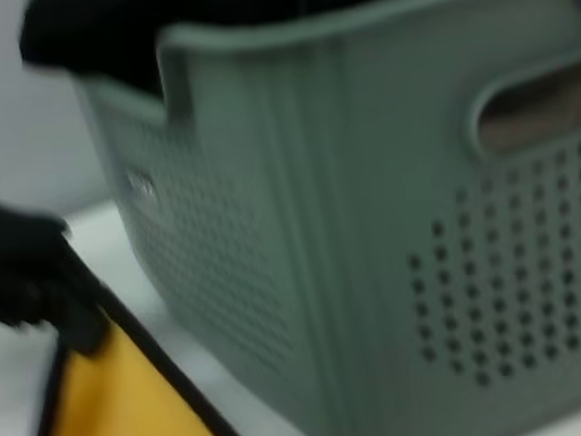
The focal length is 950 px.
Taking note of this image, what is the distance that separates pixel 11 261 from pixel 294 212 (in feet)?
0.524

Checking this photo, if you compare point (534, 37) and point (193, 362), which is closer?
point (534, 37)

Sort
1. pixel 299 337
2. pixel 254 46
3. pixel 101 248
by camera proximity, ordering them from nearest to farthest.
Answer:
pixel 254 46 < pixel 299 337 < pixel 101 248

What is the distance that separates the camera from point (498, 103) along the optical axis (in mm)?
372

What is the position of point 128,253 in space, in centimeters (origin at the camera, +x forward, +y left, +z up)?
(69.8, 11.9, -2.6)

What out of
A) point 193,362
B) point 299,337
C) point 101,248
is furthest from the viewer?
point 101,248

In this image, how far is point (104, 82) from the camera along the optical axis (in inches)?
18.28

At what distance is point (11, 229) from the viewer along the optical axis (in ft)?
1.511

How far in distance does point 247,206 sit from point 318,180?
0.163 feet

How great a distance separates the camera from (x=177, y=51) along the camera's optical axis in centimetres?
37.0

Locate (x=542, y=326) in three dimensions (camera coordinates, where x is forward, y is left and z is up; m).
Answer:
(0.420, -0.110, -0.047)

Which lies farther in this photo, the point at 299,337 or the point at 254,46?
the point at 299,337

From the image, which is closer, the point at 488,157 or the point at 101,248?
the point at 488,157

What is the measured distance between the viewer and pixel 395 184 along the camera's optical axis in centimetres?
35.6

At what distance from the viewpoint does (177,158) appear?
43.3cm

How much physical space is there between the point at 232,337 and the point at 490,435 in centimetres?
13.6

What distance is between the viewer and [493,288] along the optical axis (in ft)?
1.299

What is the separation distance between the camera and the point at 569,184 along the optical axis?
0.390 meters

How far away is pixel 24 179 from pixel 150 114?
0.345m

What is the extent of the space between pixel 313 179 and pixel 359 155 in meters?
0.022

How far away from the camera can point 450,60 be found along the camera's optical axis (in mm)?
341

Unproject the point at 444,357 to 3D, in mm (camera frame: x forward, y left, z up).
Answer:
(404, -65, -59)

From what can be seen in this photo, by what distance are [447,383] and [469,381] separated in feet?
0.036
